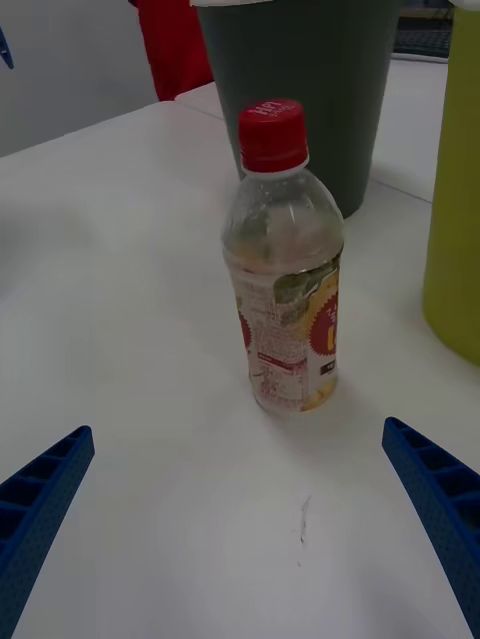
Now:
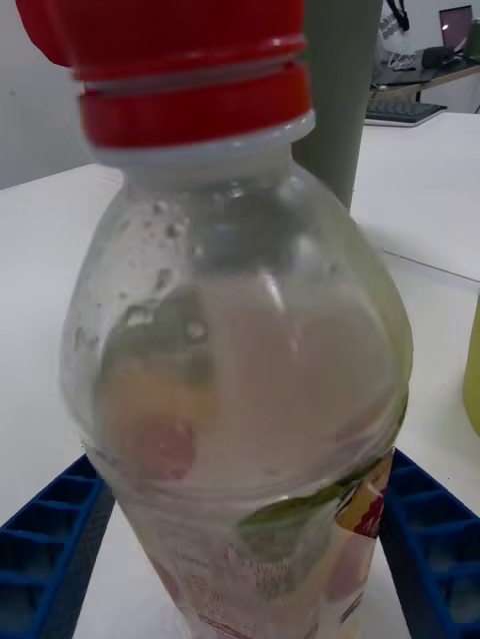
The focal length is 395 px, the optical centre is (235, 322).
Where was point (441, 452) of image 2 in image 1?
[399, 323]
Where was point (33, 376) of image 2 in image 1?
[141, 270]
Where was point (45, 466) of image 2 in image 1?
[157, 320]
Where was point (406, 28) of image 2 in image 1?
out of view
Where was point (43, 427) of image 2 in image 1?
[153, 299]
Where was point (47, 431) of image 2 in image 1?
[155, 302]
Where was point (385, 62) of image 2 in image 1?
out of view
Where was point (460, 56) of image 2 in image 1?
out of view
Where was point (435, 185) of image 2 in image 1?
hidden
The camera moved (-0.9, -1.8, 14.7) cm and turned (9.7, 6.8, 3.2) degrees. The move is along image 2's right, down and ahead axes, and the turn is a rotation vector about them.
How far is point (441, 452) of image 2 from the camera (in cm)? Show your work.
In image 1: (399, 323)
Lens distortion: small
With the camera's turn undone = (399, 323) rotated by (-9.7, -6.8, -3.2) degrees = (350, 381)
Disparity in x = 350 - 441 = -91 px
Pixels from centre = 350 - 235 = 115 px
Depth = (focal length × move right - pixels from centre × move ahead) / disparity = (395 × (-0.9) - 115 × 14.7) / (-91) = (-355.5 - 1690.5) / (-91) = -2046 / (-91) = 22.5 cm
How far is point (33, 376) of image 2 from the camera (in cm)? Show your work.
In image 1: (141, 270)
Lens distortion: small
With the camera's turn undone = (141, 270) rotated by (-9.7, -6.8, -3.2) degrees = (90, 343)
Disparity in x = 90 - 33 = 57 px
Pixels from centre = 90 - 235 = -145 px
Depth = (focal length × move right - pixels from centre × move ahead) / disparity = (395 × (-0.9) - (-145) × 14.7) / 57 = (-355.5 - (-2131.5)) / 57 = 1776 / 57 = 31.2 cm
